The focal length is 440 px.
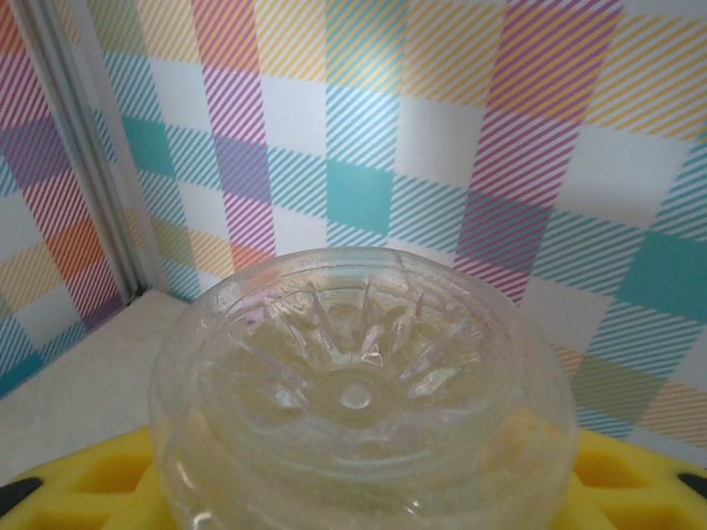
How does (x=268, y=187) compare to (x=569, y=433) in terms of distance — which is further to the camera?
(x=268, y=187)

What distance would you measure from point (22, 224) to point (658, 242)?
0.83 m

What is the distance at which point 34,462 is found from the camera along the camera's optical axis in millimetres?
563

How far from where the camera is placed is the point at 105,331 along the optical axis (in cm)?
75.1

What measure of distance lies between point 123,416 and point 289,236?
0.35 m

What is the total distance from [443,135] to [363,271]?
37.7 cm

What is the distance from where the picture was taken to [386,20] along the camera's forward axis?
41.4cm

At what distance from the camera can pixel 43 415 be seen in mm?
617

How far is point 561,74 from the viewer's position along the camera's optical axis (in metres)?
0.38

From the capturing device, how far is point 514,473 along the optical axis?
6.5cm

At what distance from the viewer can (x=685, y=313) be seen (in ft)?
1.45

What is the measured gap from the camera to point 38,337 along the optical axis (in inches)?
28.64

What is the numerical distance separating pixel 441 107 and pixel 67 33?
541 millimetres

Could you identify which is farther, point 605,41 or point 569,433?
point 605,41

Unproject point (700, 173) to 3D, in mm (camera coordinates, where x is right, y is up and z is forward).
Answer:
(305, 80, 371)

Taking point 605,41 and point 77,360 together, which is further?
point 77,360

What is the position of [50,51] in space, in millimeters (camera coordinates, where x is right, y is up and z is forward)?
(-414, 299, 598)
